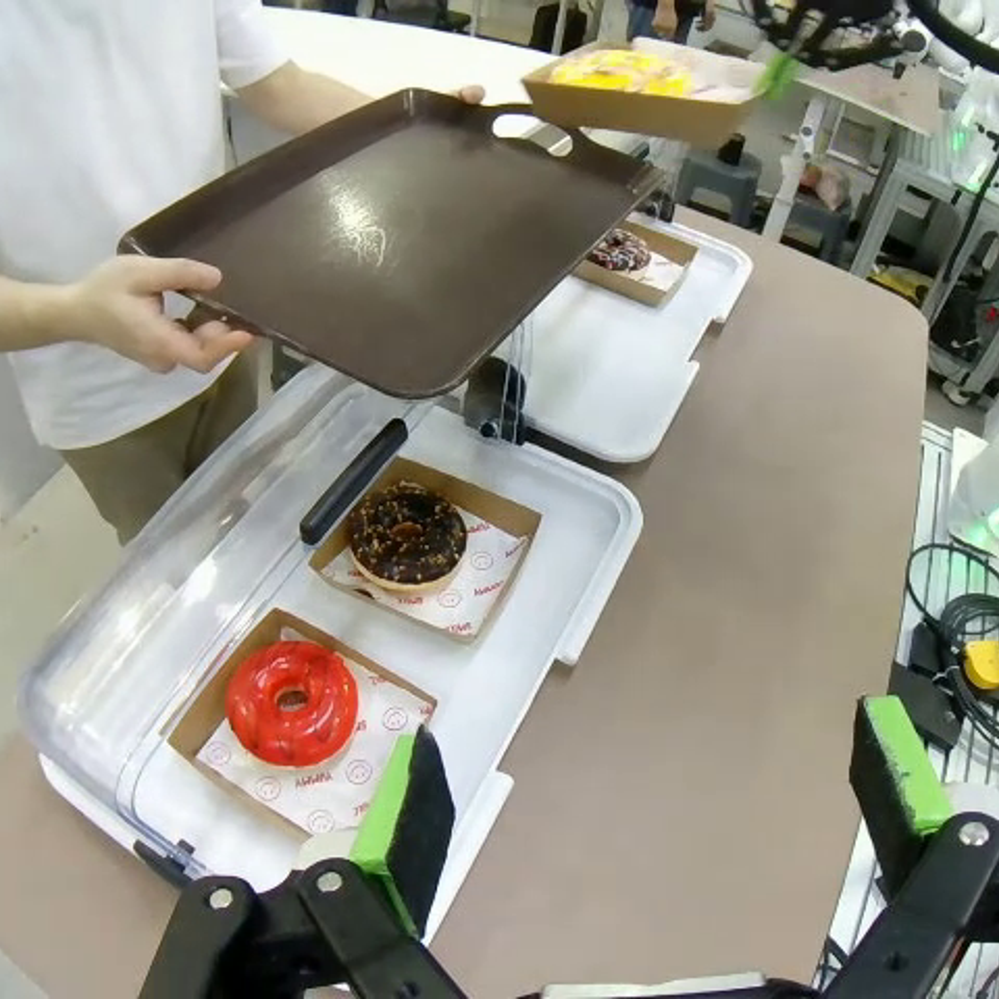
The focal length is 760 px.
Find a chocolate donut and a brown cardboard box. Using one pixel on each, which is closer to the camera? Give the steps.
Chocolate donut: pixel (408, 535), depth ≈ 57.2 cm
Brown cardboard box: pixel (677, 250), depth ≈ 93.8 cm
Compare the depths: 57.2 < 93.8
Closer to the camera: chocolate donut
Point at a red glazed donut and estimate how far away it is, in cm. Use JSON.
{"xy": [294, 702], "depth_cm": 48.5}
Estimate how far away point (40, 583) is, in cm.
141.1
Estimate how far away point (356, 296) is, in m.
0.487
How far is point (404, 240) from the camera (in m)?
0.540
